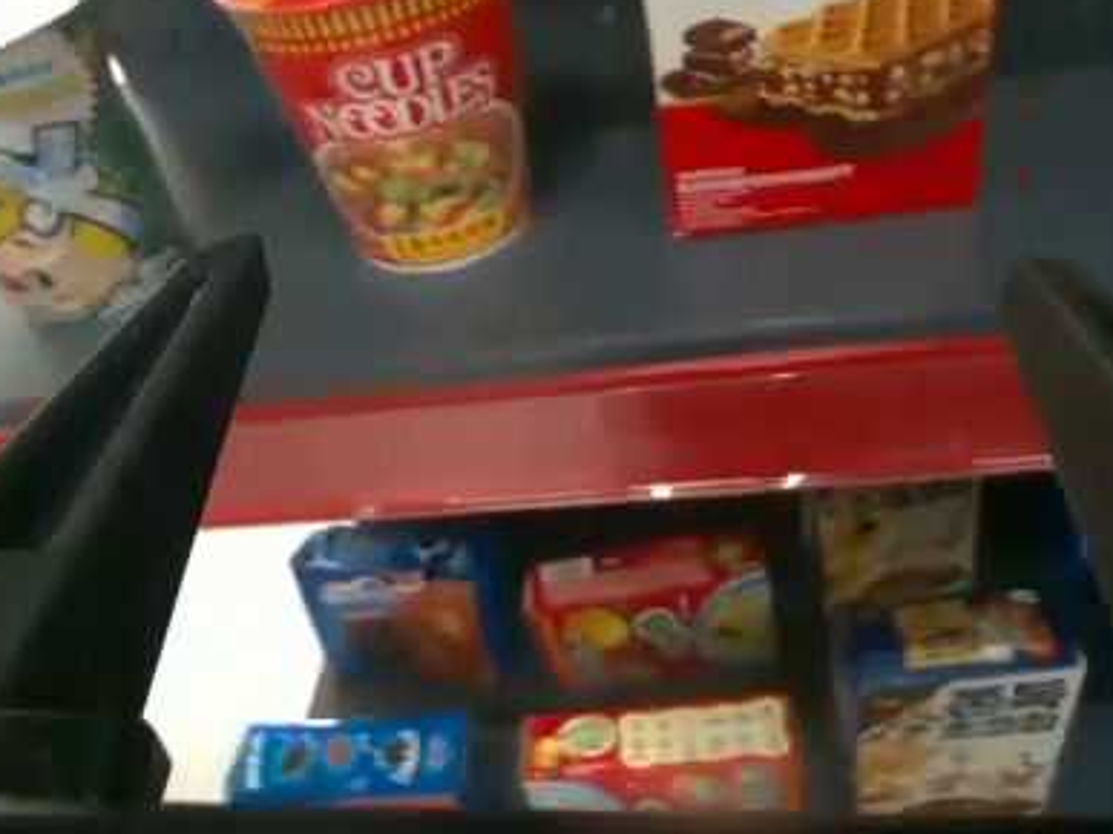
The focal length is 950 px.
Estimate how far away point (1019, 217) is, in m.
0.29
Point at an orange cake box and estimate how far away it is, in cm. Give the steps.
Pixel: (651, 608)
Endpoints: (533, 626), (770, 592)
Span in pixels = sqrt((770 - 533)^2 + (626 - 592)^2) = 239 px
Actual span ≈ 15.1 cm
Depth = focal length * actual span / span in pixels = 950 * 15.1 / 239 = 60.0 cm
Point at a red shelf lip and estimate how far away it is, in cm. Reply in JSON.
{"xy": [875, 412], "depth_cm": 26.7}
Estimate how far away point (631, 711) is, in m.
0.54
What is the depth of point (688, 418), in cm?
27.4
